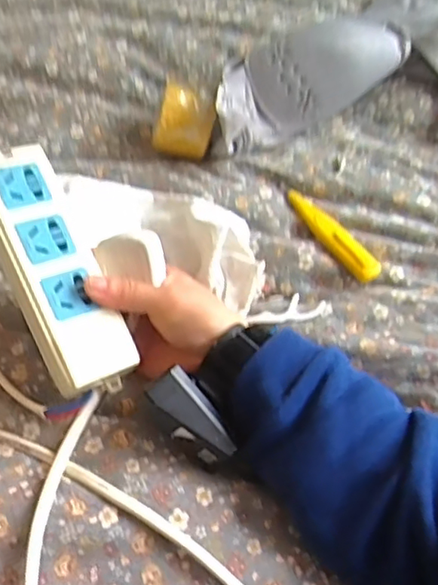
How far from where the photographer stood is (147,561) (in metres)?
0.339

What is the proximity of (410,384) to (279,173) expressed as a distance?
0.751ft

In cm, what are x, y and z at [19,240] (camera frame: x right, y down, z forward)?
(-13.5, -3.5, 39.2)

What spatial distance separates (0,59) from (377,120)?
38.3cm

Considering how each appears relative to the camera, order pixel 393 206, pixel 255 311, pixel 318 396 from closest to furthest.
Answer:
pixel 318 396
pixel 255 311
pixel 393 206

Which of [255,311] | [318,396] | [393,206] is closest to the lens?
[318,396]

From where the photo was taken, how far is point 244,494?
37.1 cm

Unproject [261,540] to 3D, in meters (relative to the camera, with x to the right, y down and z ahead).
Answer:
(0.026, 0.155, 0.350)

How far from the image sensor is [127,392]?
41.9 centimetres

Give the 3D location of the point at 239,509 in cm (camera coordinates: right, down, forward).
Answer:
(1.3, 14.0, 36.3)

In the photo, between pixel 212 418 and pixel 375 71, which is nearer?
pixel 212 418

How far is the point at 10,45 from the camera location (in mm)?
603

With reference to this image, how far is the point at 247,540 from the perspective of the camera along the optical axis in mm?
348

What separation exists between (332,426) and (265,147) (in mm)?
301

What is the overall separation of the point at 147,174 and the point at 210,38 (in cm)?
19.3

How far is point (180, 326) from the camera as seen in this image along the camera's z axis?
1.293 feet

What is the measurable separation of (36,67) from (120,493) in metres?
0.436

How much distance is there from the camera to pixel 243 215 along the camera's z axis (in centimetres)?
49.9

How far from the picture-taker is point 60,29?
61.5 cm

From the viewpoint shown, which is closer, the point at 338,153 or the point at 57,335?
the point at 57,335

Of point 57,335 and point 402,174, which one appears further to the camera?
point 402,174

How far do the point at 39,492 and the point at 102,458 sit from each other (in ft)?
0.142

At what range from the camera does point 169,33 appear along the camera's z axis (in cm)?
61.6
